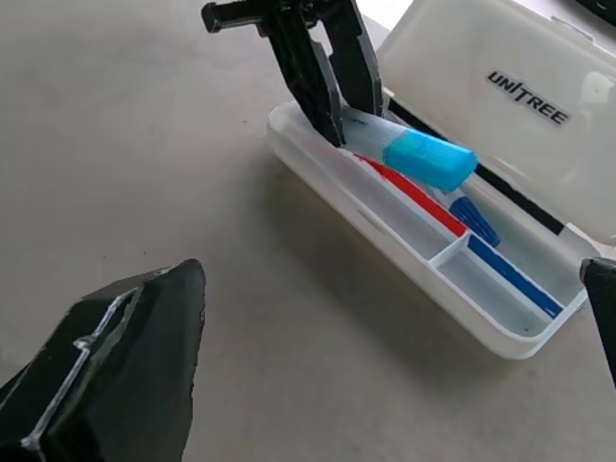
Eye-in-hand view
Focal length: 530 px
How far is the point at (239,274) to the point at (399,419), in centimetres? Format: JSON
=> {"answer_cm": 10}
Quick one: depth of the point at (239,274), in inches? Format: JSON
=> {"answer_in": 11}
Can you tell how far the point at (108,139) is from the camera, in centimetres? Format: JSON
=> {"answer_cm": 33}
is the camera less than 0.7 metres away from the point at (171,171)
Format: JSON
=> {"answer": true}
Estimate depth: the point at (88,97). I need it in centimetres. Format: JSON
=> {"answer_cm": 35}
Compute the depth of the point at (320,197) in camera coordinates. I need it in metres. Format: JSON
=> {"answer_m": 0.30}
